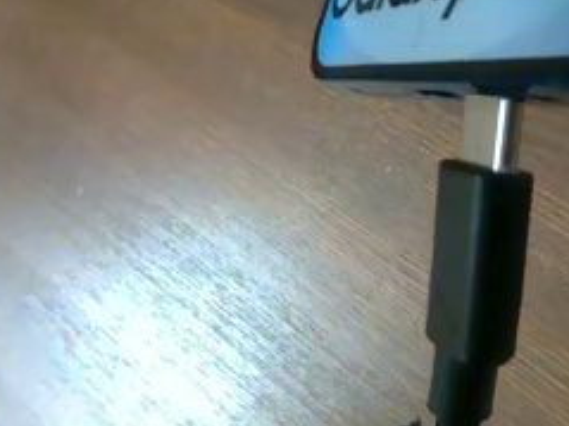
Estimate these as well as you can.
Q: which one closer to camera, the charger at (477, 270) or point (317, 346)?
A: Should be the charger at (477, 270).
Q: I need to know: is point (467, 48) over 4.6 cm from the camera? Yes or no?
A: Yes.
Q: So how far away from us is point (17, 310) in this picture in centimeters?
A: I'd say 44.8 cm.
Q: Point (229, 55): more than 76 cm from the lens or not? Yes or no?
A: No.
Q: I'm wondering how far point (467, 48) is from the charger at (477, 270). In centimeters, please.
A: roughly 2.5 cm
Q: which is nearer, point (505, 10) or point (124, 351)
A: Point (505, 10), by the look of it.
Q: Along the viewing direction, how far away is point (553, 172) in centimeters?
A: About 25.6 cm from the camera.
